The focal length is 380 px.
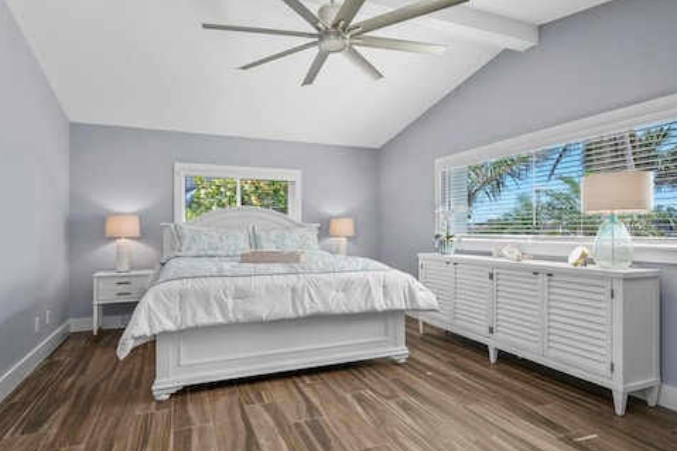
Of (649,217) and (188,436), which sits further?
(649,217)

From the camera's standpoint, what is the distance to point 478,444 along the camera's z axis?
2047 mm

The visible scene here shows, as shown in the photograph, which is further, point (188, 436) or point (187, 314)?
point (187, 314)

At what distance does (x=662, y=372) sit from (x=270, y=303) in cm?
261

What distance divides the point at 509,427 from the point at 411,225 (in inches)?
121

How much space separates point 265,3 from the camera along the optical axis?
289 centimetres

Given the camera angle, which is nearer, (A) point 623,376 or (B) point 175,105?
(A) point 623,376

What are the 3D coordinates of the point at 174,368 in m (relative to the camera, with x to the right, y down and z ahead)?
(-1.14, 0.98, 2.51)

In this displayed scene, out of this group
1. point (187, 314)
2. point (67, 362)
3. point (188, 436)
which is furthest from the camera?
point (67, 362)

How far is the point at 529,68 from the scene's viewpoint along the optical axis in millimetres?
3588

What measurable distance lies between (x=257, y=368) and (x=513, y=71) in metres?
3.49

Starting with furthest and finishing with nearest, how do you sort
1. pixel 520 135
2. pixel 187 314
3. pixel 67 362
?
pixel 520 135, pixel 67 362, pixel 187 314

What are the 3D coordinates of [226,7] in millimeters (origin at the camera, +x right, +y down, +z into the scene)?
(-888, -1702, 2919)

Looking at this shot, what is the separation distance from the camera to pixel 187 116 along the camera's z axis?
4.36m

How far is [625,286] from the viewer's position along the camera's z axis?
249 cm

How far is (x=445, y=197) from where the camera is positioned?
4.61 metres

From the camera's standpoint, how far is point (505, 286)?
3.25 meters

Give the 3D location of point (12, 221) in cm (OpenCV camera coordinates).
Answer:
(-241, -3, 259)

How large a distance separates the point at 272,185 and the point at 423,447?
3863 mm

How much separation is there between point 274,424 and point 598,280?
2232 mm

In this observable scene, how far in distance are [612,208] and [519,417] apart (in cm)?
142

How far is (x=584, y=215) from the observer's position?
3247mm

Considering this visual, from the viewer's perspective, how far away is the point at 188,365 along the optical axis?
2.55 metres
